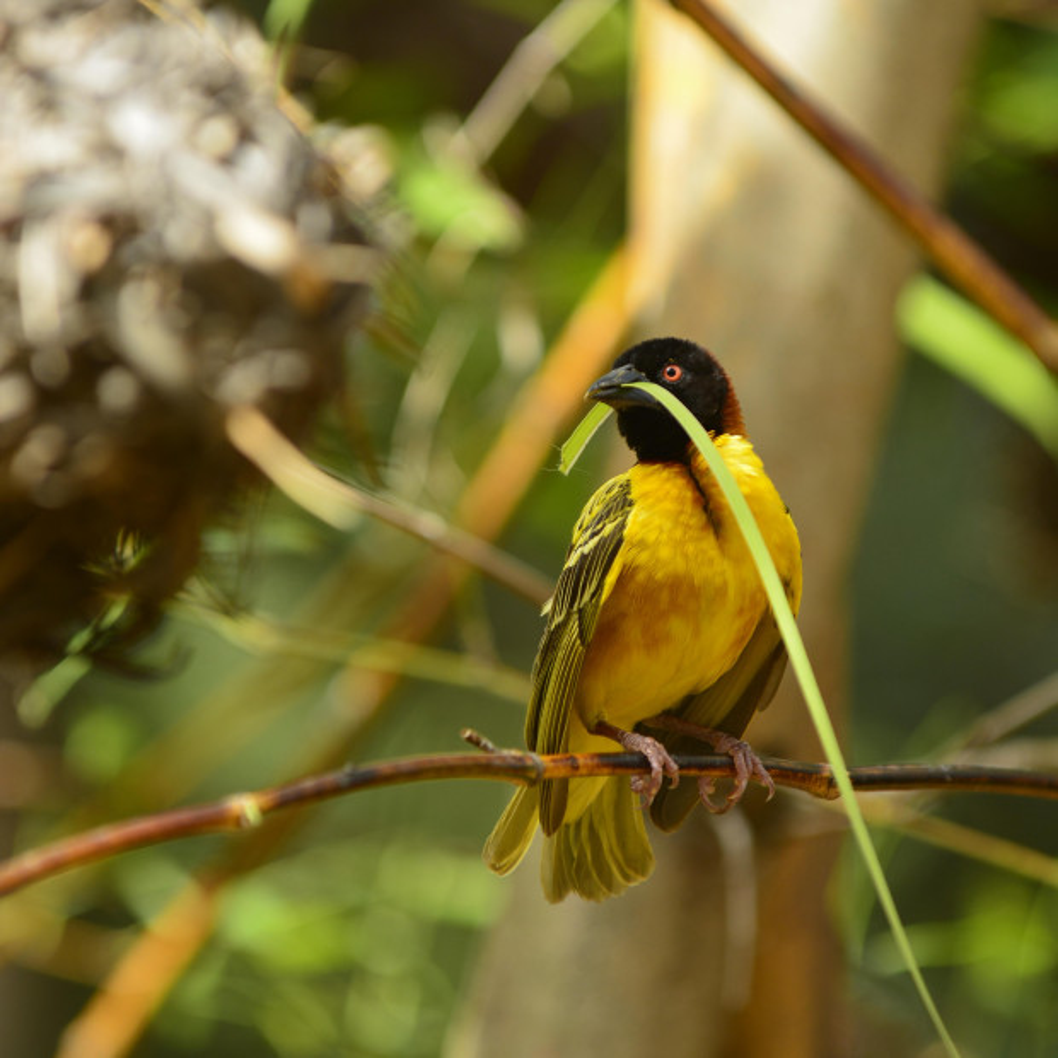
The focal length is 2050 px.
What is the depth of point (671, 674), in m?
0.51
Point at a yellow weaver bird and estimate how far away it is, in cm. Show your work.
Location: (654, 630)
Edges: (587, 896), (710, 359)
Size in pixels = √((710 − 587)² + (896 − 359)²) = 551 px
Actual size ≈ 13.2 cm
Depth = focal length × actual size / size in pixels = 2050 × 13.2 / 551 = 49.1 cm
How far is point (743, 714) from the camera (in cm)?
50.7
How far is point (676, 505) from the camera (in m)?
0.47
